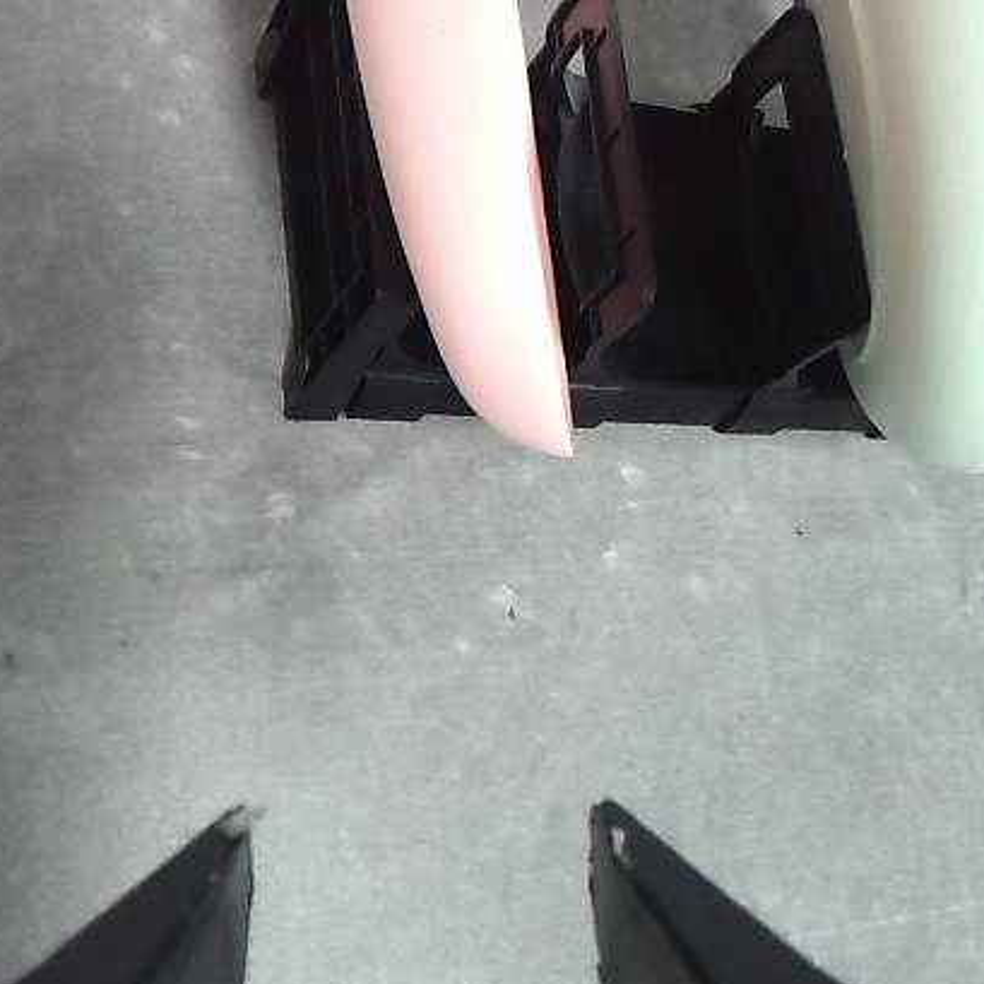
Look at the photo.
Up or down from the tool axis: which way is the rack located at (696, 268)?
up
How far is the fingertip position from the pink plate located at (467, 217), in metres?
0.140 m
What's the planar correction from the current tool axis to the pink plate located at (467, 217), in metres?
0.008 m to the right; 0.062 m up
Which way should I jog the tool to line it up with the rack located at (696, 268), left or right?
right
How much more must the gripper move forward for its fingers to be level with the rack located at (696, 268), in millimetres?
291 mm
